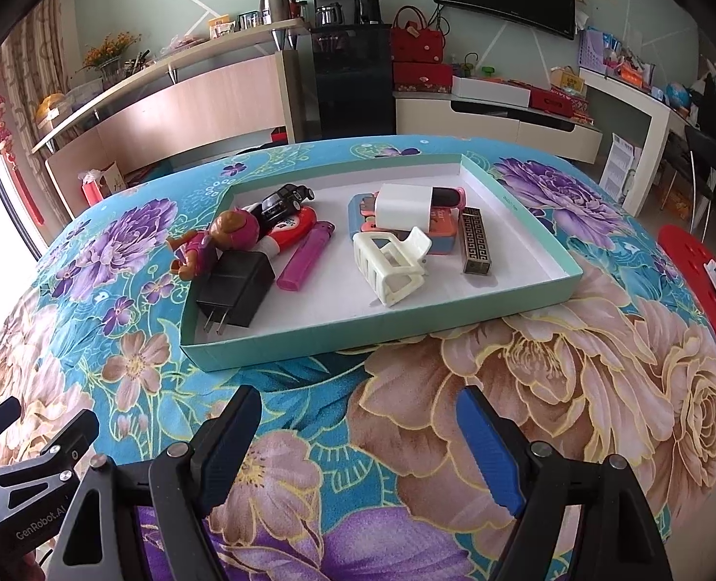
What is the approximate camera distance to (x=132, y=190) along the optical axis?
1.469 feet

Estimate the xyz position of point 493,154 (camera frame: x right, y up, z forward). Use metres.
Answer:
(0.208, 0.215, 0.393)

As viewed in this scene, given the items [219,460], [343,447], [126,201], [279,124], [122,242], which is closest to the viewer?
[219,460]

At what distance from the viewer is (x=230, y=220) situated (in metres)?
0.208

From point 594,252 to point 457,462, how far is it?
26.2 centimetres

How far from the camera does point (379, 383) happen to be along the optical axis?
0.554ft

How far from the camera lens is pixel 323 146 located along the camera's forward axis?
1.411 feet

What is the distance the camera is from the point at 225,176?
1.285ft

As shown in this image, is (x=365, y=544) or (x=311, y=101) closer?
(x=365, y=544)

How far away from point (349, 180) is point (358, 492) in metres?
0.318

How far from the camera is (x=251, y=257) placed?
0.212m

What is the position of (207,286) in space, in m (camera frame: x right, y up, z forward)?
(-0.110, 0.004, 0.198)

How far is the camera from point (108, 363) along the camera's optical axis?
0.184 metres

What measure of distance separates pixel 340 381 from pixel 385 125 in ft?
4.299

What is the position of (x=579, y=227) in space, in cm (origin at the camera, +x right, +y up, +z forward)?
(25.4, 7.8, 26.8)

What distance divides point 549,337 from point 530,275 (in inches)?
2.48

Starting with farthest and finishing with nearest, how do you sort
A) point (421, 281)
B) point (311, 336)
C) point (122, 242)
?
point (122, 242) → point (421, 281) → point (311, 336)

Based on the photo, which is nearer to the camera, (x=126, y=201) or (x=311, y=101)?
(x=126, y=201)

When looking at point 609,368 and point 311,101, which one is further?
point 311,101

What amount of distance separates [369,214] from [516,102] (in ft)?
4.968

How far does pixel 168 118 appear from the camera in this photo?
1.135 meters

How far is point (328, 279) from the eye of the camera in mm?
231

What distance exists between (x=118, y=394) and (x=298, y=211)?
224 mm
